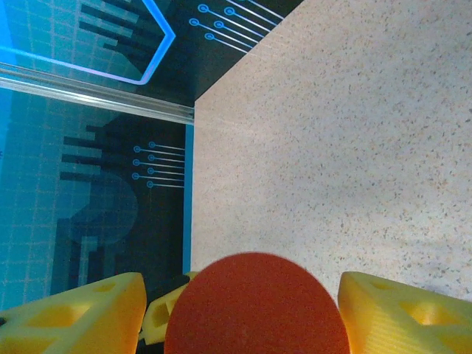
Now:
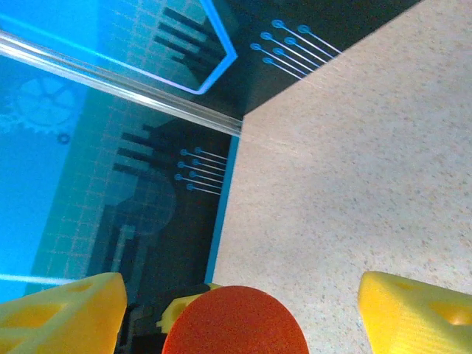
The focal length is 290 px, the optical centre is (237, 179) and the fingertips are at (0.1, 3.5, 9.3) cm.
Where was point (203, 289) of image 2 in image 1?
[182, 281]
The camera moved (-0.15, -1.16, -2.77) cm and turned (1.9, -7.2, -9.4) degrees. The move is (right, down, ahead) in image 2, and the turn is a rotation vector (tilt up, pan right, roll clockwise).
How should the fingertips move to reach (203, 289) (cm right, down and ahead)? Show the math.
Same point in image 1: (182, 281)
Lens distortion: small
Corrected for the turn = (182, 281) rotated by (-1.9, 7.2, 9.4) degrees = (202, 282)
Disparity in y = 282 − 289 = -7 px, too small to triangulate
Estimated depth ≈ 18.3 cm
Right of the camera = (x − centre x) × depth ÷ focal length = (203 − 237) × 18.3 ÷ 290 = -2.1 cm
Down from the camera = (y − centre y) × depth ÷ focal length = (289 − 179) × 18.3 ÷ 290 = 6.9 cm
From the fingertips = (right, down, depth) − fingertips = (-2.1, 6.9, 18.3) − (0.1, 3.5, 9.3) = (-2.2, 3.4, 9.0) cm
Between the fingers? no
